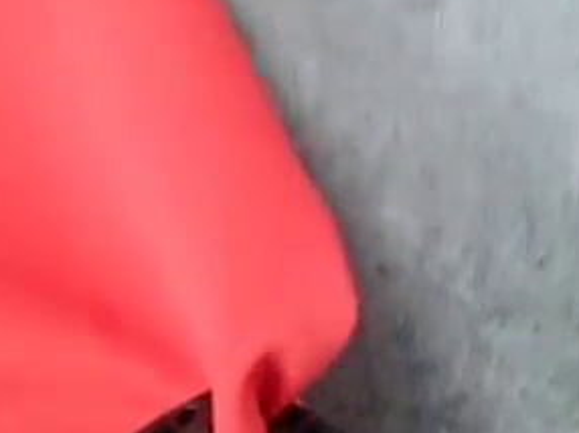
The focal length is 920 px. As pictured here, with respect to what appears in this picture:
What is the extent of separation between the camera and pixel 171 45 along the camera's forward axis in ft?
0.496

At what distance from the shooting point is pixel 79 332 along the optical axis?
0.156m

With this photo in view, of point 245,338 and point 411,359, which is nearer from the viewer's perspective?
point 245,338

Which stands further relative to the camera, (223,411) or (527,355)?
(527,355)

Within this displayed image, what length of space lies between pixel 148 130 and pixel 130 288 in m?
0.026

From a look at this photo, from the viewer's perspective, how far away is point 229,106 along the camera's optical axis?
5.93 inches

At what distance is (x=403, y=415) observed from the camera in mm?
175

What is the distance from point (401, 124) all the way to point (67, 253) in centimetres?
6.7

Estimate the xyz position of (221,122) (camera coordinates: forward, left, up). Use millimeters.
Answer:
(149, 11, 15)

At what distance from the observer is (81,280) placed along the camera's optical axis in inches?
6.11

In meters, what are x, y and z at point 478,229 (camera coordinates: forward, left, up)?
(0.174, -0.036, -0.003)

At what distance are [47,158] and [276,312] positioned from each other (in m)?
0.047

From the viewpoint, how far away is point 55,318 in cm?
15.7

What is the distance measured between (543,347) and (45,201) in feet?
0.307

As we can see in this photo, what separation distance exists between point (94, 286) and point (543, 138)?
0.086 meters

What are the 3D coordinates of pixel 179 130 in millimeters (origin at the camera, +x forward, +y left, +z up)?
(148, 18, 14)

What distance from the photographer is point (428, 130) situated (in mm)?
176

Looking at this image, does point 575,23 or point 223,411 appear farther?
point 575,23

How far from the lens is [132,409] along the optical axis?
15.4cm

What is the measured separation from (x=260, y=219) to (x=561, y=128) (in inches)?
2.48

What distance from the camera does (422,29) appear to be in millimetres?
177
